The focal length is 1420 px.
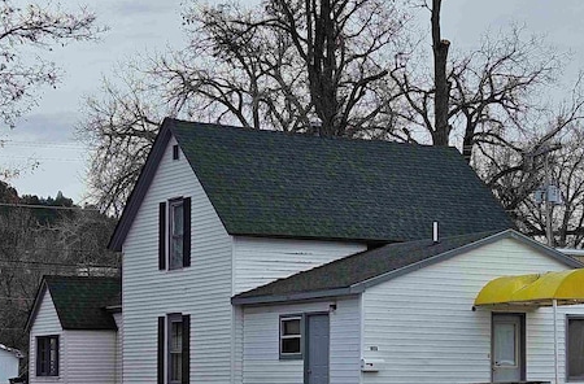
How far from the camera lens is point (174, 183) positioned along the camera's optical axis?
35.7 metres

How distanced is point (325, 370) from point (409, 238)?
6.23 metres

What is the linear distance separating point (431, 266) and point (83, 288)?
15654 mm

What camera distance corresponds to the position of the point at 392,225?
3510 centimetres

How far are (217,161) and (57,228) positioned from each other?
32167mm

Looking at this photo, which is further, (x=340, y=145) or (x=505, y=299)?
(x=340, y=145)

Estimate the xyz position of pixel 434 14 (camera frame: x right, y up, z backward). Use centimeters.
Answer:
(503, 627, -5034)

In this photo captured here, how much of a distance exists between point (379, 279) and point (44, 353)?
54.4 feet

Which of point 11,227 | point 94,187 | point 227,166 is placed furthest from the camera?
point 11,227

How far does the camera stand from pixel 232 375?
107 ft

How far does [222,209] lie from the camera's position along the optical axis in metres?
33.1

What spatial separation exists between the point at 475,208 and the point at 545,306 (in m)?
7.02

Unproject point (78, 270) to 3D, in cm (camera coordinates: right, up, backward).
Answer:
(-1081, -398, -7181)

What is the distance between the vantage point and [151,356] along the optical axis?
3643 cm

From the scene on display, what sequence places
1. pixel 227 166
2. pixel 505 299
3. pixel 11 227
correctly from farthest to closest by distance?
pixel 11 227 > pixel 227 166 > pixel 505 299

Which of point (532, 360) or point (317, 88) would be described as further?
point (317, 88)

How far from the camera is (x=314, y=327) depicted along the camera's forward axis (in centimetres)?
2998

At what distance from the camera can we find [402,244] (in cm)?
3279

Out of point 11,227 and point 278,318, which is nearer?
point 278,318

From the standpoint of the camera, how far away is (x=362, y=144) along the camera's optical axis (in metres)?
38.5

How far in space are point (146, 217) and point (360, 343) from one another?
1051cm

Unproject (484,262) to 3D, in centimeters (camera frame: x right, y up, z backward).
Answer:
(405, -148, -3001)

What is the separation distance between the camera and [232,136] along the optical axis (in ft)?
119
